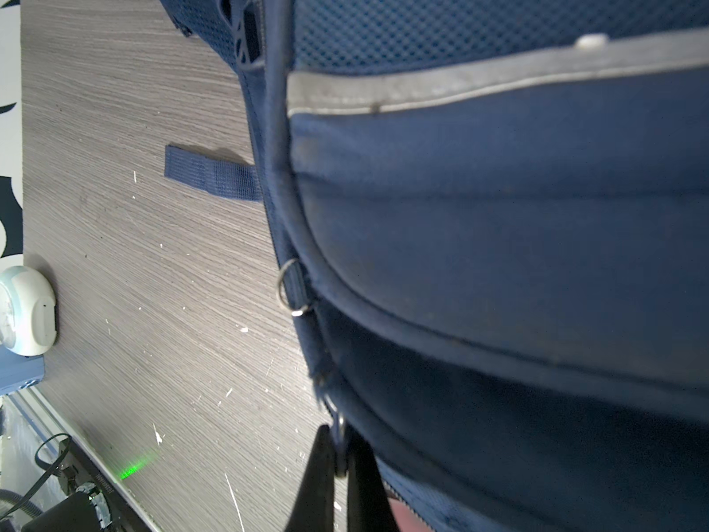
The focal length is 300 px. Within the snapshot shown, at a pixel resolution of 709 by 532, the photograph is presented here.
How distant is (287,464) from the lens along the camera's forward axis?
9.13 inches

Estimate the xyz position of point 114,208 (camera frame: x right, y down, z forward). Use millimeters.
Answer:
(-247, -55, 302)

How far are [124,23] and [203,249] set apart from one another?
8.27 inches

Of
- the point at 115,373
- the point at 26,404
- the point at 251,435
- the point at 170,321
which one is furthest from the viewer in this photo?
the point at 26,404

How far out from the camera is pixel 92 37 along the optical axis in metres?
0.292

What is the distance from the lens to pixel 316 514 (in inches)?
2.39

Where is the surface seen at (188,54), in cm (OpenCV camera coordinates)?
(-13.2, -15.6, 23.4)

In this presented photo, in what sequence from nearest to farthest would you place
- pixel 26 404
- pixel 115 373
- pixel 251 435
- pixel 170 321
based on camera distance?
1. pixel 251 435
2. pixel 170 321
3. pixel 115 373
4. pixel 26 404

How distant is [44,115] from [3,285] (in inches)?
7.90

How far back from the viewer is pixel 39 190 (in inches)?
14.80

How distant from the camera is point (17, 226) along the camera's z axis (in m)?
0.432

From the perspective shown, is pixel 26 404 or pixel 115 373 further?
pixel 26 404

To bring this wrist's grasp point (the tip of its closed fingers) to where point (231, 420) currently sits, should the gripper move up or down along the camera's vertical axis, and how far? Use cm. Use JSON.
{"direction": "down", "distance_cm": 7.4}

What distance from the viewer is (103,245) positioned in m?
0.318

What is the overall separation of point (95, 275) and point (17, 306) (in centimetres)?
11.7

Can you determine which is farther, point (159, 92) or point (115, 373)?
point (115, 373)

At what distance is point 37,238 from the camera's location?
389 mm

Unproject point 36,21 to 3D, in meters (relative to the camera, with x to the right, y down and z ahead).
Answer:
(-0.370, -0.266, 0.340)

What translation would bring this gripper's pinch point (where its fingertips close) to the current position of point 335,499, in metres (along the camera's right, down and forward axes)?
(-0.003, -0.004, -0.031)

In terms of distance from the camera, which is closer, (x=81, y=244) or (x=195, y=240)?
(x=195, y=240)

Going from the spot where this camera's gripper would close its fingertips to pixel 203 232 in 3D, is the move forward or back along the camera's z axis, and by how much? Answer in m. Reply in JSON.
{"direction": "forward", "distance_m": 0.153}

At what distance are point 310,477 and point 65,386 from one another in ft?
1.680

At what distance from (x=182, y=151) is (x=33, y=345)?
0.337 metres

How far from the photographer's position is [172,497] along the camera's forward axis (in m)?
0.308

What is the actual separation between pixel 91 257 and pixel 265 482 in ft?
0.981

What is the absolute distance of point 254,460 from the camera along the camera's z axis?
24.8 cm

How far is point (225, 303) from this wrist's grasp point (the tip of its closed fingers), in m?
0.184
